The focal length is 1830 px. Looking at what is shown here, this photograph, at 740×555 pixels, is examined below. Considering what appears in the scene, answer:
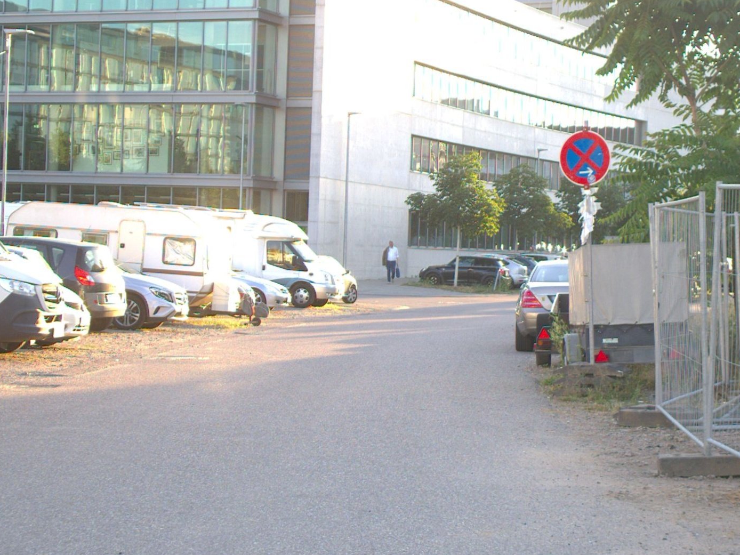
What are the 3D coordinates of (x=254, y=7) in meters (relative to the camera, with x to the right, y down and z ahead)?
(-4.80, -11.16, 75.99)

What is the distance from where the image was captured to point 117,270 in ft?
104

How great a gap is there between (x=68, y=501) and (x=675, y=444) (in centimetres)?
590

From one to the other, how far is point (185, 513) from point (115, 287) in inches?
841

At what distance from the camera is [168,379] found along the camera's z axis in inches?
845

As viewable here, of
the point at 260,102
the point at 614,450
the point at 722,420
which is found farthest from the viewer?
the point at 260,102

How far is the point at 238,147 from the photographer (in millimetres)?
76084

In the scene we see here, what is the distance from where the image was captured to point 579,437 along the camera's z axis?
15446mm

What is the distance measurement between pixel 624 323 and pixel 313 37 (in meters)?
58.3

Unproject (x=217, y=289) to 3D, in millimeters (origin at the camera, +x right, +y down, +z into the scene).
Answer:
(-3262, 265, 39019)

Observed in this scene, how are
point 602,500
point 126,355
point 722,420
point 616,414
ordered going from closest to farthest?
point 602,500, point 722,420, point 616,414, point 126,355

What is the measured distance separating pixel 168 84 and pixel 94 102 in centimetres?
360

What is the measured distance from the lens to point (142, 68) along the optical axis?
3077 inches

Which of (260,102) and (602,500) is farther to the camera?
(260,102)

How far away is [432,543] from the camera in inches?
379

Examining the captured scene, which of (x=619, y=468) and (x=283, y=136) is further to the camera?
(x=283, y=136)

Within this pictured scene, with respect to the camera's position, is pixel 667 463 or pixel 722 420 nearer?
pixel 667 463

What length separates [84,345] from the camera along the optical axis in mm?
27927

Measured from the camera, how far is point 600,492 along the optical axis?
1185cm

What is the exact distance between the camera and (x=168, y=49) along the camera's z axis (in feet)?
255

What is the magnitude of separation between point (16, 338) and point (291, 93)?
53.8m

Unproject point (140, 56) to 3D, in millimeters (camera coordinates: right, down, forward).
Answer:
(-9826, -9394, 78165)

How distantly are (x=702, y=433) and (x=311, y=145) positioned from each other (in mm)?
64064
